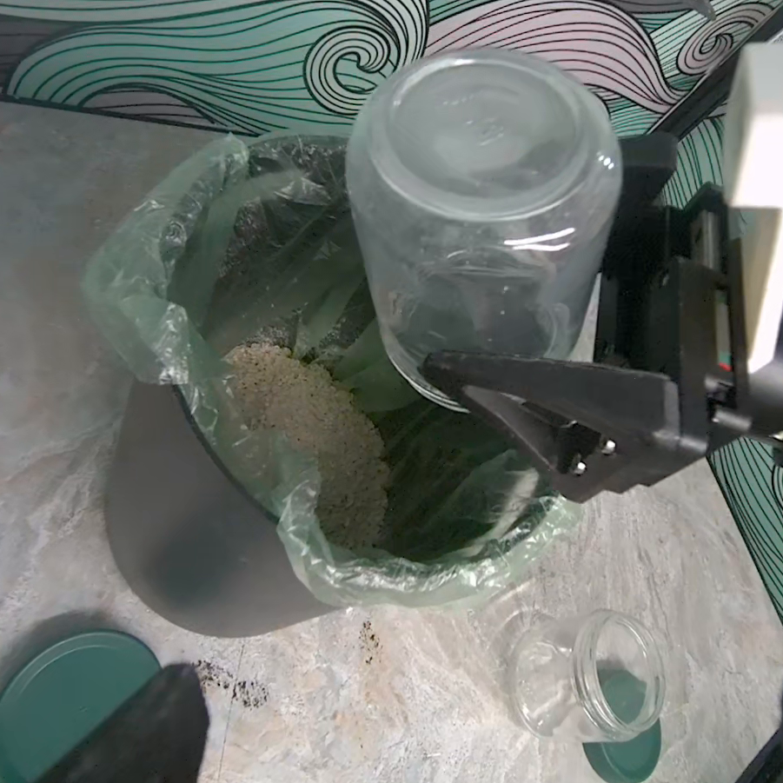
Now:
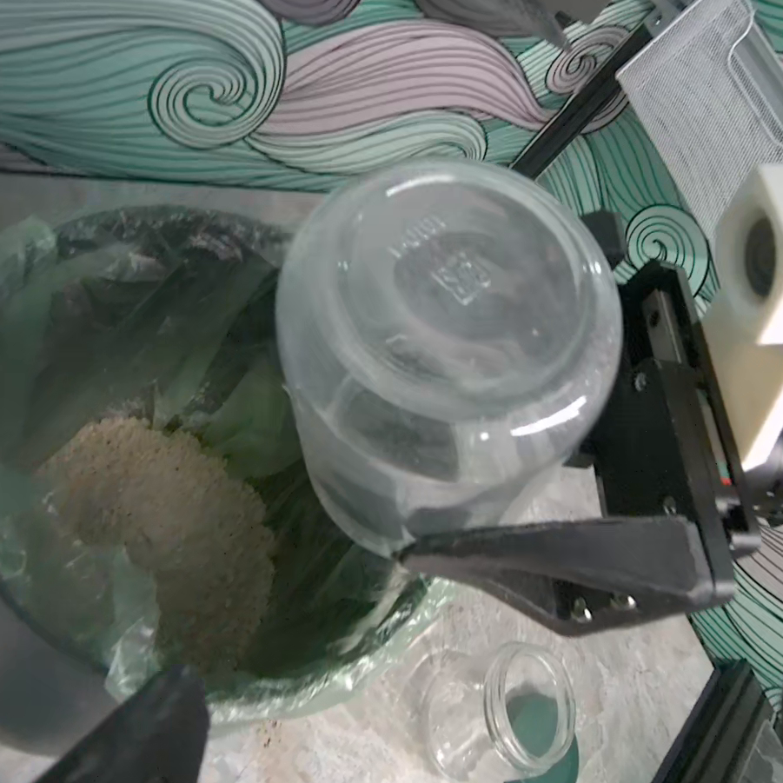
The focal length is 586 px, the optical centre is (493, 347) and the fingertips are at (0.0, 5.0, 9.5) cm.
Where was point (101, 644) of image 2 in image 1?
[272, 499]
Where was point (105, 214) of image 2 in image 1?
[286, 139]
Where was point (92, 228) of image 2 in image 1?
[276, 149]
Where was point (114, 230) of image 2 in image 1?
[292, 154]
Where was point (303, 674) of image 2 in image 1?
[434, 564]
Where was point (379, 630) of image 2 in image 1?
[500, 541]
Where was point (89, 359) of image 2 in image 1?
[255, 278]
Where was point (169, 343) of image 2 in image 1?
[319, 273]
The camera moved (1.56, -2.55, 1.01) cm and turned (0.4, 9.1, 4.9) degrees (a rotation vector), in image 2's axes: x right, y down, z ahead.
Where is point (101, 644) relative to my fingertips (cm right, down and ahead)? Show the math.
Match in image 1: (272, 499)
Lens distortion: small
Corrected for the turn = (272, 499) rotated by (-0.4, -9.1, -4.9) degrees = (173, 539)
Parallax in y = 539 − 644 = -105 px
Pixels from centre = 539 − 347 = 192 px
Depth = (focal length × move down − pixels from centre × move ahead) / parallax = (586 × (-2.55) − 192 × 1.01) / (-105) = (-1494.3 − 193.92) / (-105) = -1688.22 / (-105) = 16.1 cm
Right of the camera ≈ -10.8 cm
Down from the camera ≈ 7.6 cm
Offset = (right, down, depth) − fingertips = (-10.8, 7.6, 16.1) − (0.0, 5.0, 9.5) = (-10.8, 2.6, 6.6) cm
Is that point where the fingertips would close? no
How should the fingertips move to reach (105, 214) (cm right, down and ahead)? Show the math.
Match in image 1: (286, 139)
Lens distortion: small, but non-square pixels can throw off triangulation
Depth ≈ 23.3 cm
Right of the camera ≈ -15.5 cm
Down from the camera ≈ -5.0 cm
Offset = (right, down, depth) − fingertips = (-15.5, -5.0, 23.3) − (0.0, 5.0, 9.5) = (-15.5, -10.0, 13.8) cm
Is that point where the fingertips would close? no
